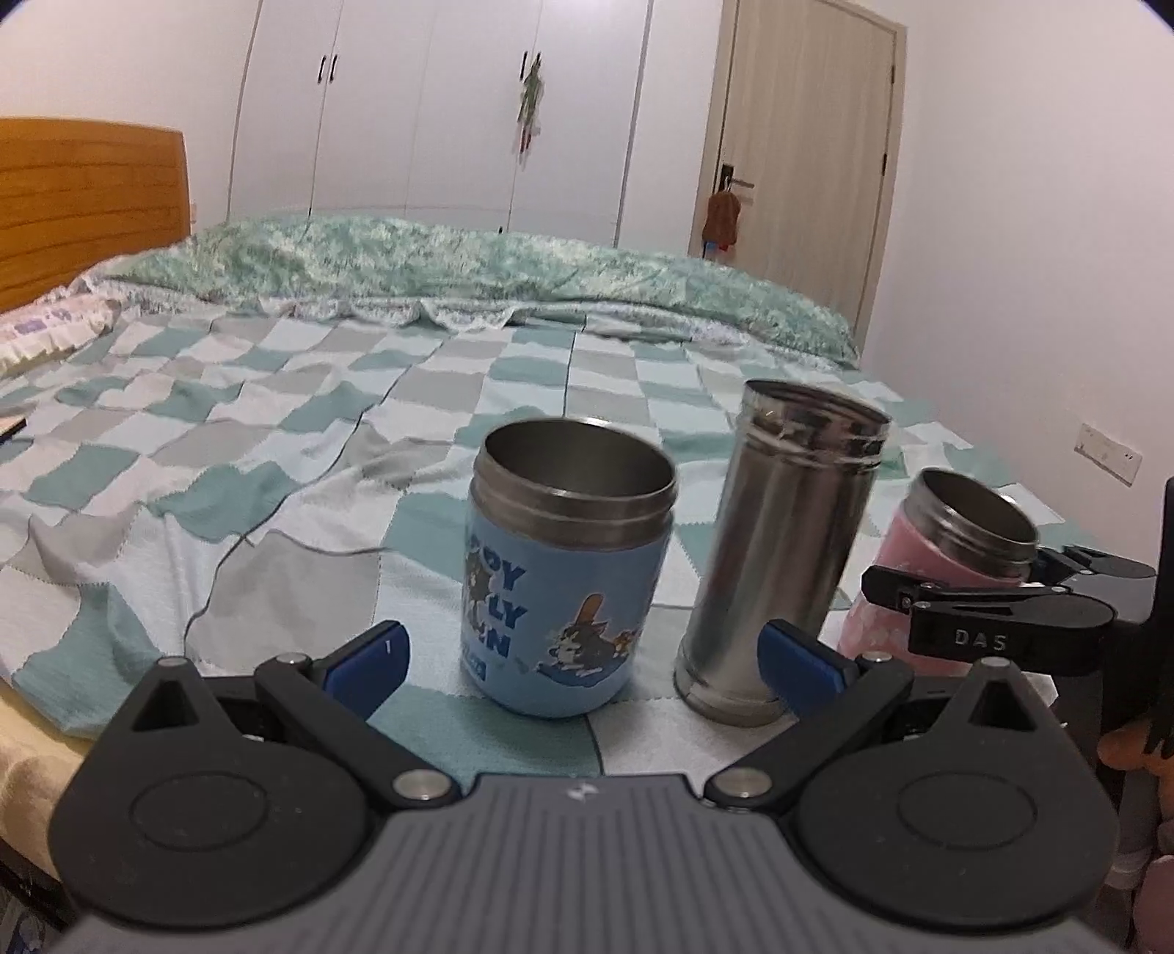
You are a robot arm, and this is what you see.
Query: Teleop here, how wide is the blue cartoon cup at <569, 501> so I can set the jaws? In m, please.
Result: 0.073 meters.
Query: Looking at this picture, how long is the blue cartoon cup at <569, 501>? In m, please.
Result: 0.129 meters.
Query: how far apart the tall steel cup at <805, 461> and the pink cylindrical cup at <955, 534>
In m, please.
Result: 0.097 meters.
